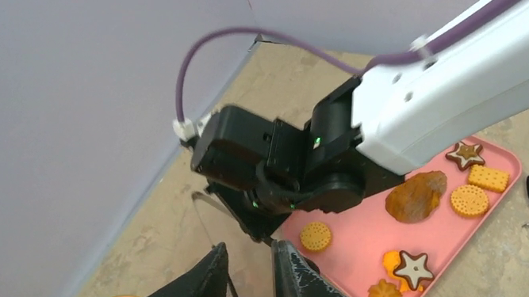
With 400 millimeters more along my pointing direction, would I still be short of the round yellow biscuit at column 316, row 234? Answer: No.
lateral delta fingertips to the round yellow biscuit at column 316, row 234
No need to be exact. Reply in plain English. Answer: I need to move sideways to line up with the round yellow biscuit at column 316, row 234, and the move is 73 millimeters to the right.
